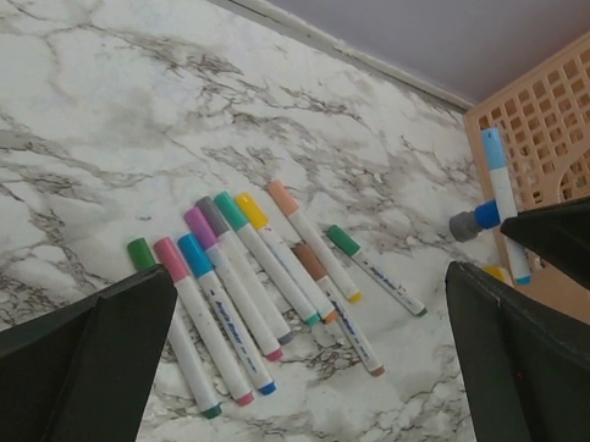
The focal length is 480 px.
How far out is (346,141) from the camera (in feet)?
1.59

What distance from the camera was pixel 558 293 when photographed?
49.5 centimetres

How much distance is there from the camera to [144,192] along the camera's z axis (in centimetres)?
34.1

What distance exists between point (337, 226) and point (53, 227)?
22.1 cm

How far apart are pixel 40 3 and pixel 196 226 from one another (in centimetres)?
19.5

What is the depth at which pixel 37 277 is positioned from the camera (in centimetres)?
28.4

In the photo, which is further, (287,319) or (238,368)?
(287,319)

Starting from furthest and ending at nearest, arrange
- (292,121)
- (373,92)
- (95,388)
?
1. (373,92)
2. (292,121)
3. (95,388)

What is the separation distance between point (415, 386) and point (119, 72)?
0.35m

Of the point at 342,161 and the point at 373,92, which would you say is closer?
the point at 342,161

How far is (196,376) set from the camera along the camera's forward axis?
30.2cm

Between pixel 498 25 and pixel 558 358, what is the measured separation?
58.8 centimetres

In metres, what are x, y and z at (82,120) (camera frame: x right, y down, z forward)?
(-0.144, -0.069, 0.335)

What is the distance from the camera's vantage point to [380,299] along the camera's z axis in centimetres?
42.8

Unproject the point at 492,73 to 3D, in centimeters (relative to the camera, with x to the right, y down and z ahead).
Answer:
(27.6, -20.5, 64.4)

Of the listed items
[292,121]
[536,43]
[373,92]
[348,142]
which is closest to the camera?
[292,121]

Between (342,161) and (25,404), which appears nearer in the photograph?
(25,404)

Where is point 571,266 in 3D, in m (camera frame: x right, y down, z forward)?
(0.190, 0.032, 0.315)

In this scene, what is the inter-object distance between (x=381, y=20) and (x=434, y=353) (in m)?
0.37

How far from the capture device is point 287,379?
34.7 centimetres

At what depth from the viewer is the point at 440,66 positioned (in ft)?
2.04

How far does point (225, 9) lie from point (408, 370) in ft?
1.24

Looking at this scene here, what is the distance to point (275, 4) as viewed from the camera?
51.3 centimetres
